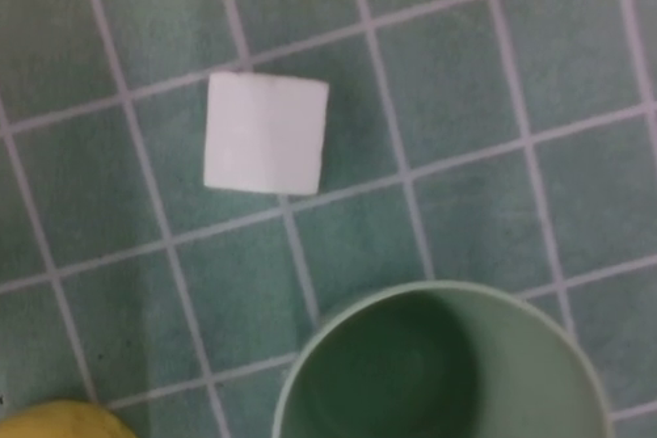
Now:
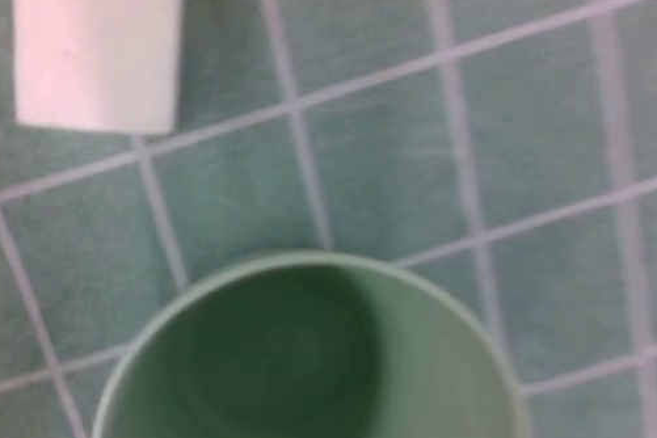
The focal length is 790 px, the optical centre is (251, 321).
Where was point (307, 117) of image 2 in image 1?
[416, 185]
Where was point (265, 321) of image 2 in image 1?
[377, 347]
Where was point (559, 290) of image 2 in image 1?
[627, 329]
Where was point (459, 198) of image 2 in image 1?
[542, 251]
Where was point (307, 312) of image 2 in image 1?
[412, 340]
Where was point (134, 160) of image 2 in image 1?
[280, 214]
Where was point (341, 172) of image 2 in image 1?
[444, 227]
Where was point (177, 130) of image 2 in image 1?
[318, 193]
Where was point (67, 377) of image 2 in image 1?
[217, 385]
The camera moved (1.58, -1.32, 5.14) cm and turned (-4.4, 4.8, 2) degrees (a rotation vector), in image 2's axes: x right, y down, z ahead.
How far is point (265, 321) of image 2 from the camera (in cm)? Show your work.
Match in image 1: (377, 347)
Lens distortion: small
With the camera's turn undone = (377, 347) rotated by (4.4, -4.8, -2) degrees = (310, 283)
Parallax in x = 310 - 265 = 45 px
Pixels from centre = 310 - 251 = 59 px
Depth = (focal length * move right - pixels from centre * move ahead) / parallax = (790 * 1.58 - 59 * 5.14) / 45 = (1248.2 - 303.26) / 45 = 944.94 / 45 = 21.0 cm
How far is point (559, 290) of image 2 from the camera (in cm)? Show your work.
Match in image 1: (627, 329)
Lens distortion: small
With the camera's turn undone = (627, 329) rotated by (4.4, -4.8, -2) degrees = (549, 257)
Parallax in y = 257 - 290 = -33 px
Pixels from centre = 257 - 321 = -64 px
Depth = (focal length * move down - pixels from centre * move ahead) / parallax = (790 * (-1.32) - (-64) * 5.14) / (-33) = (-1042.8 - (-328.96)) / (-33) = -713.84 / (-33) = 21.6 cm
